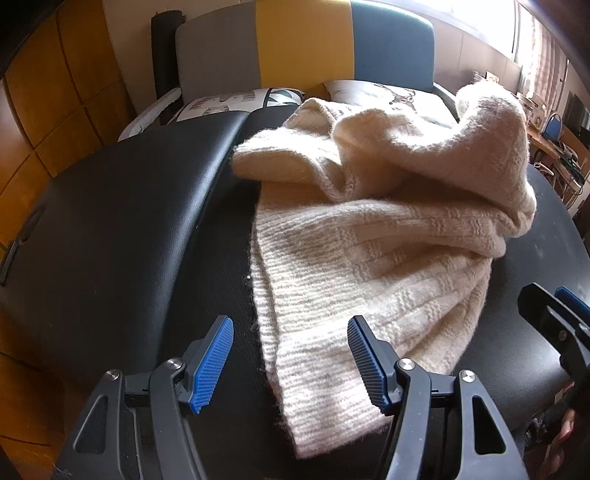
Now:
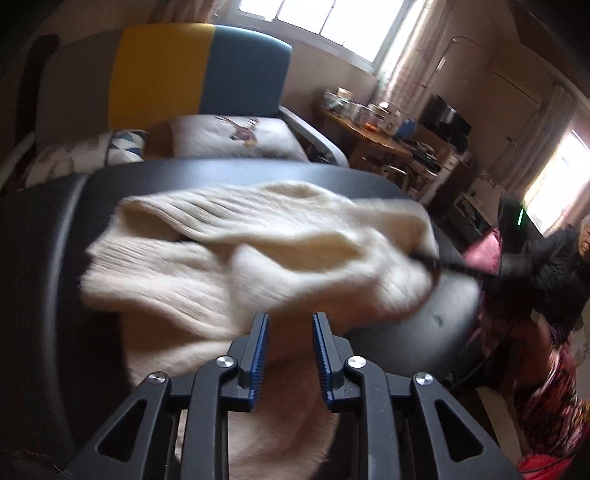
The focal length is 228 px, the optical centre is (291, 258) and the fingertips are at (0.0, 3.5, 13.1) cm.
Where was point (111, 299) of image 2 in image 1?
[263, 153]
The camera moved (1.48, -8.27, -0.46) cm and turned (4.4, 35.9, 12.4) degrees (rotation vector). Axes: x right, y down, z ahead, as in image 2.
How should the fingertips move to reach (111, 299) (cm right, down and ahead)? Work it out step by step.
Same point in image 1: (263, 153)
Lens distortion: too large to triangulate
Depth ≈ 13.9 cm
Right of the camera ≈ -14.5 cm
Down from the camera ≈ 3.3 cm
From the fingertips = (right, down, depth) - fingertips = (-14.5, 3.3, 13.9) - (0.0, 3.5, 13.1) = (-14.5, -0.2, 0.8) cm
Would closing now pinch that exact spot? no
